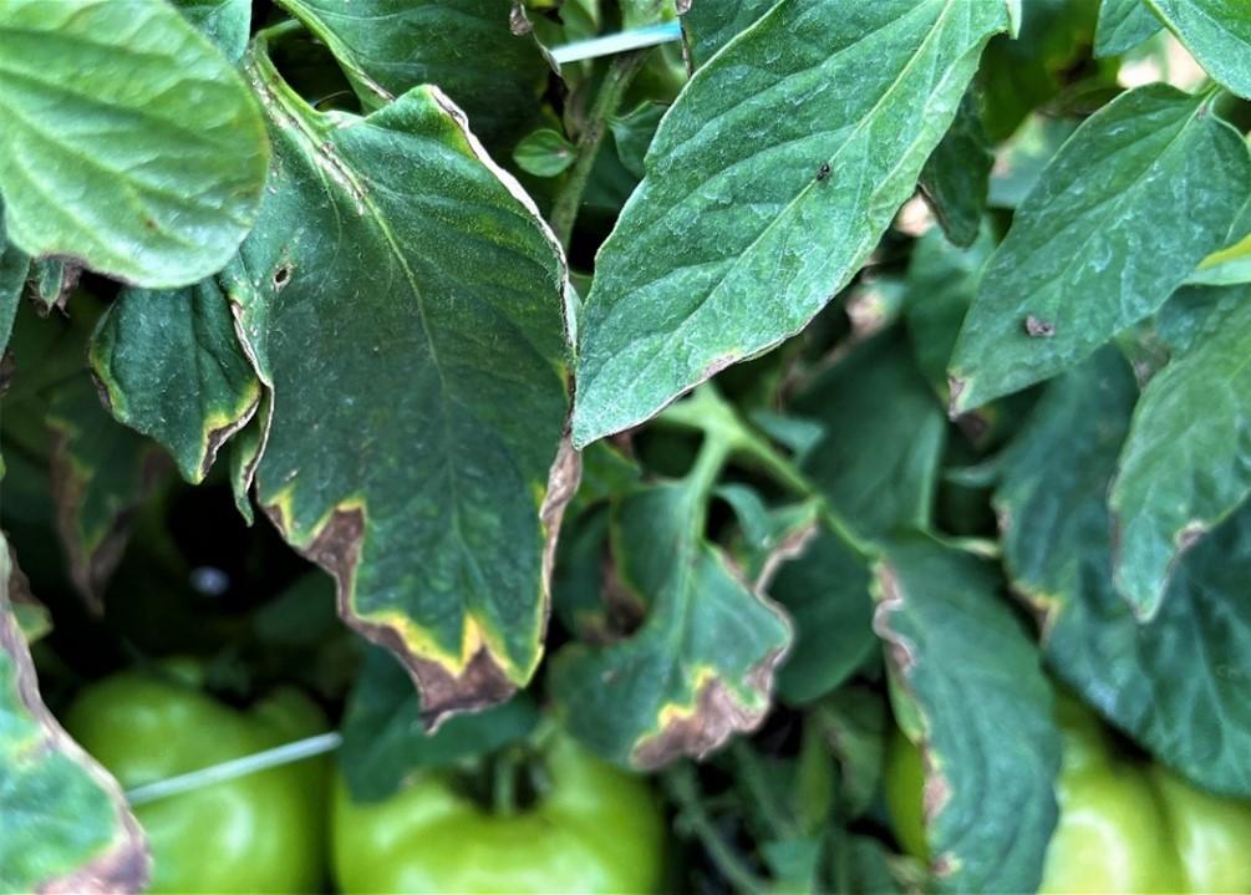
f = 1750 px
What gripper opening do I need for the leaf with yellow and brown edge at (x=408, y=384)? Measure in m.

0.050 m

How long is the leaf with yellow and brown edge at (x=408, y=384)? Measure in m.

0.112 m

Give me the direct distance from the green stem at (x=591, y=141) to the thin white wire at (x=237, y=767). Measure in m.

0.183 m

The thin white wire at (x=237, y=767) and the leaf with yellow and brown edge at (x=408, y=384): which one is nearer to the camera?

the leaf with yellow and brown edge

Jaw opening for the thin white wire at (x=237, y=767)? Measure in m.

0.004 m

